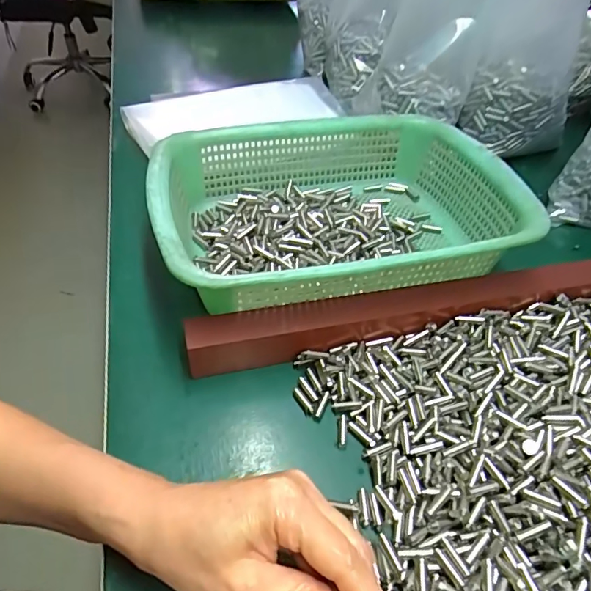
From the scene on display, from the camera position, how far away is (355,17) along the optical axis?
62.3cm

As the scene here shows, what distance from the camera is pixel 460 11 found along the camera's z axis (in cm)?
49.5

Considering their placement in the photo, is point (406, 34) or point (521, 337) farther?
point (406, 34)

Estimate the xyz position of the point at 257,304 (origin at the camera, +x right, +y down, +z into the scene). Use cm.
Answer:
(-2.7, 0.7, 32.5)

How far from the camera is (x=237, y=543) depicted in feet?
0.64

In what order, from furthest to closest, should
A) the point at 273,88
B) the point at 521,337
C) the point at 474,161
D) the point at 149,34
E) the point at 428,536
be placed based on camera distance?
the point at 149,34
the point at 273,88
the point at 474,161
the point at 521,337
the point at 428,536

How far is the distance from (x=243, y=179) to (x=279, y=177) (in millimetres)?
38

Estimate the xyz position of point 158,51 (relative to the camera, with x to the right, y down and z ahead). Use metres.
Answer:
(-0.286, -0.510, 0.954)

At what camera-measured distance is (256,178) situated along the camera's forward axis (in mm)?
471

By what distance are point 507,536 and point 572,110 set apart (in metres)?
0.65

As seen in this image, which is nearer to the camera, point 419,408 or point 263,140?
point 419,408

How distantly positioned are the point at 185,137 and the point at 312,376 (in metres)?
0.25

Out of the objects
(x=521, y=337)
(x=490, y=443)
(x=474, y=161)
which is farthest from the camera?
(x=474, y=161)

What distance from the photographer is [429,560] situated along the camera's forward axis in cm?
24.7

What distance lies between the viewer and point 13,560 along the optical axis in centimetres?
44.0

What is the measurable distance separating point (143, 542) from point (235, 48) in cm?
100.5

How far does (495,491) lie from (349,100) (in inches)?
21.08

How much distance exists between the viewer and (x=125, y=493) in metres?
0.22

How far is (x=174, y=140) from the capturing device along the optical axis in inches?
16.56

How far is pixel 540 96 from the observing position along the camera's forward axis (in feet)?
1.68

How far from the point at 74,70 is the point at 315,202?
7.711ft

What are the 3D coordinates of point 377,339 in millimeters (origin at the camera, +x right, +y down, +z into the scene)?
(63, 34, 353)
